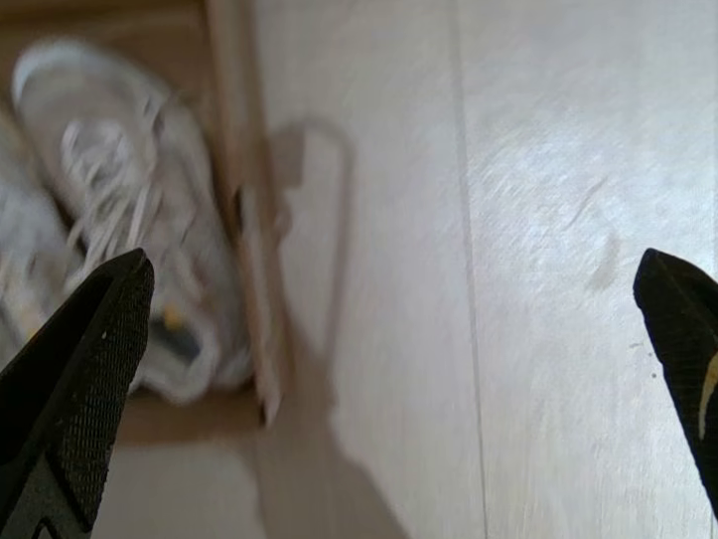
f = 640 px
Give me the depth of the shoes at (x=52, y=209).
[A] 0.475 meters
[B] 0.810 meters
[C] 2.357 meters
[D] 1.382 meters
A
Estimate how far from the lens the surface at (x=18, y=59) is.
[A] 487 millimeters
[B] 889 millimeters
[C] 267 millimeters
A
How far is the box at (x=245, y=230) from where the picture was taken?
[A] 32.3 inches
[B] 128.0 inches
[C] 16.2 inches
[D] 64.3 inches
C
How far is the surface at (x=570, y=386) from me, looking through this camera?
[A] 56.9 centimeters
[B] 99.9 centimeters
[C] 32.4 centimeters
A
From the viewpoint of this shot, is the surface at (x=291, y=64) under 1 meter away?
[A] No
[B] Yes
B
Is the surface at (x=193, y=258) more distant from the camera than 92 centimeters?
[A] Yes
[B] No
B
